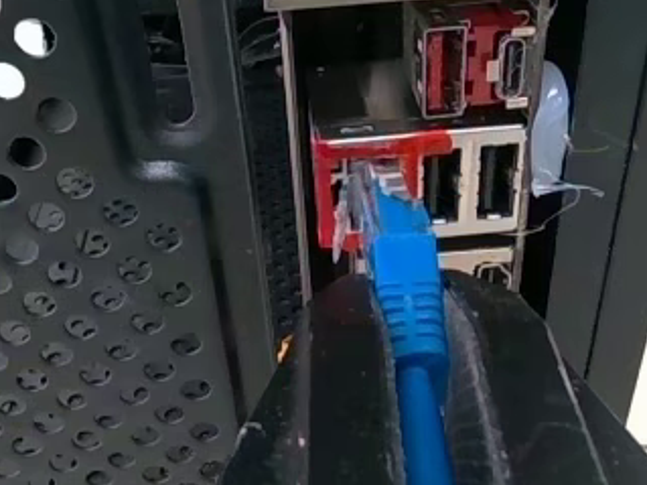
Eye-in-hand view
In the actual world, the surface at (457, 238) is how far from the surface at (218, 256), in cm?
about 4.0 cm

At what distance from the camera does the surface at (457, 238) appear, in cm?
about 13.4 cm

distance the surface at (635, 295) and the surface at (53, 319)
(Unit: cm)
about 10.0 cm

In the actual world, the surface at (349, 238) is how far from the surface at (335, 453), in cm?
about 6.6 cm

